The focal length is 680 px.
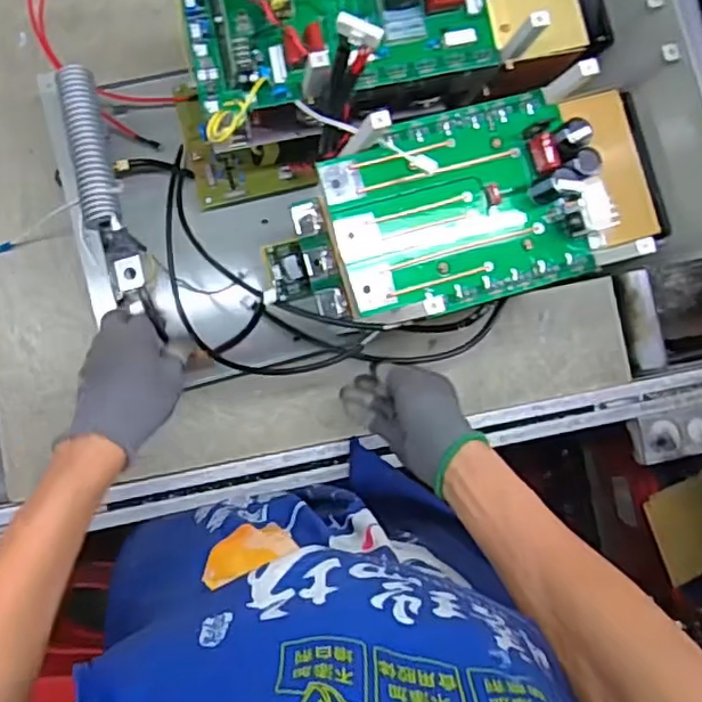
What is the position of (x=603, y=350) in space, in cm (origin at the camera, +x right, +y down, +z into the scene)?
(28.7, -0.3, 81.8)

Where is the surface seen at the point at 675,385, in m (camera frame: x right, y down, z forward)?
(0.374, 0.038, 0.841)

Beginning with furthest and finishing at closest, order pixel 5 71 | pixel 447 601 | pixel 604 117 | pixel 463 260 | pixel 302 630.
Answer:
pixel 5 71
pixel 604 117
pixel 463 260
pixel 447 601
pixel 302 630

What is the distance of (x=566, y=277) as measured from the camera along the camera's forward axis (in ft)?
1.736

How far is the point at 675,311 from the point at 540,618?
104.7 cm

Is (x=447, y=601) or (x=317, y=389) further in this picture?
(x=317, y=389)

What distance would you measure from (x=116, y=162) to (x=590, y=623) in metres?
0.547

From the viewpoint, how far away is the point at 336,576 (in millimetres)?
377

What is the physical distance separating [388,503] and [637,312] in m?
0.390

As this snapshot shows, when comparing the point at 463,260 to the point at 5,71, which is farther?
the point at 5,71

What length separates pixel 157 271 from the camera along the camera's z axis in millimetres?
646

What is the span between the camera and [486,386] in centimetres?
78.5

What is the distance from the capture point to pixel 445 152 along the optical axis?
50.3 cm

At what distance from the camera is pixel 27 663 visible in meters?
0.412

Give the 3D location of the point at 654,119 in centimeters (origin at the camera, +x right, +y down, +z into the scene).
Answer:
(23.2, -18.0, 54.0)

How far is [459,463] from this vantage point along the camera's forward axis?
1.822ft

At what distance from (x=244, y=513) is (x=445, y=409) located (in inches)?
7.47

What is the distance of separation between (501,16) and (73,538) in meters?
0.499

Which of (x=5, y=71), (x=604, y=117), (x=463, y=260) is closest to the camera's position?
(x=463, y=260)

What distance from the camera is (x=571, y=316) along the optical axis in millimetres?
807

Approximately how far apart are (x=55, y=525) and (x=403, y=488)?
0.366m

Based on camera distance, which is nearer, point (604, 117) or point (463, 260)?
point (463, 260)

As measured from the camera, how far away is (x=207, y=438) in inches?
28.28
